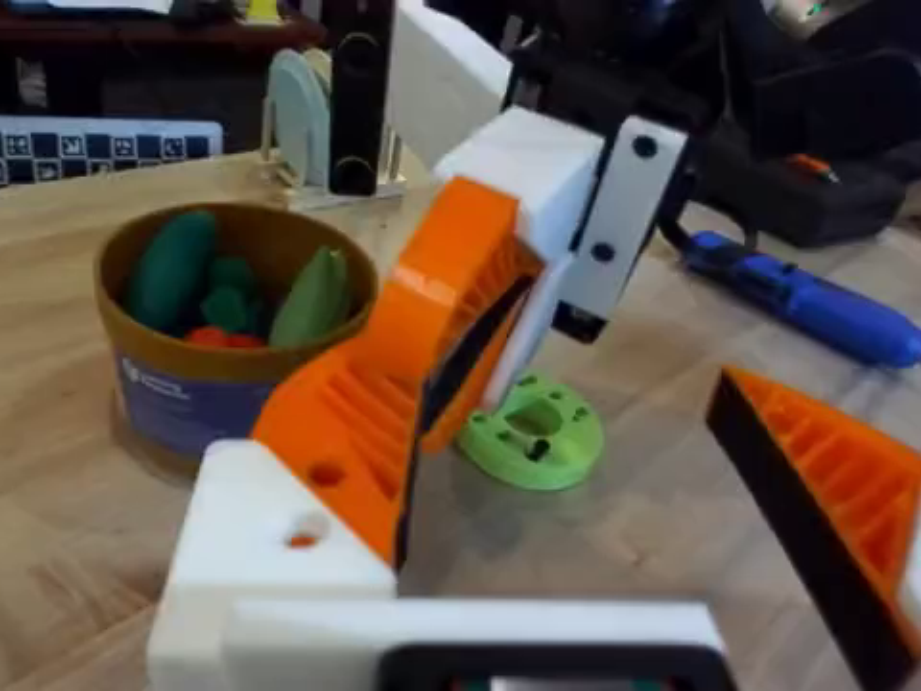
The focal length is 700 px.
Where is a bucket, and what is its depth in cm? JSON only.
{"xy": [169, 392], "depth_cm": 30.7}
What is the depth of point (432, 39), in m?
0.28
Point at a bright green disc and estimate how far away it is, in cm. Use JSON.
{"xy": [530, 432], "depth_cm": 41.7}
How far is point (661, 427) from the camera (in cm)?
45.7
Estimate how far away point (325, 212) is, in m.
0.62
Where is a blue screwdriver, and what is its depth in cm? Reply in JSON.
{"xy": [804, 306], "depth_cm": 57.6}
